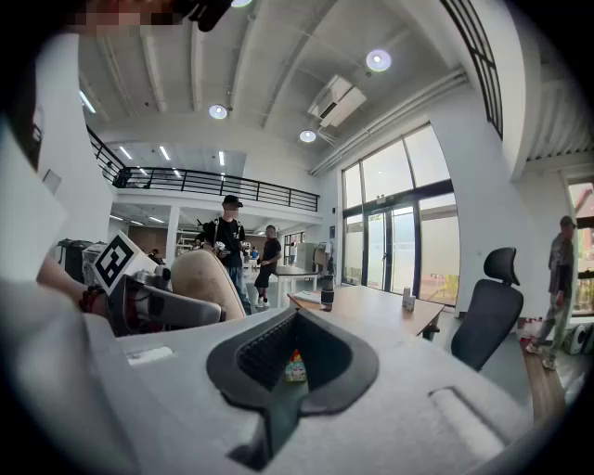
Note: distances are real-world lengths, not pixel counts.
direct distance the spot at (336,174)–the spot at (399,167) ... 2.53 meters
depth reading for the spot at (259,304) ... 2.64 meters
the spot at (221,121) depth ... 4.30 meters
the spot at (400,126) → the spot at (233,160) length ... 6.48 meters
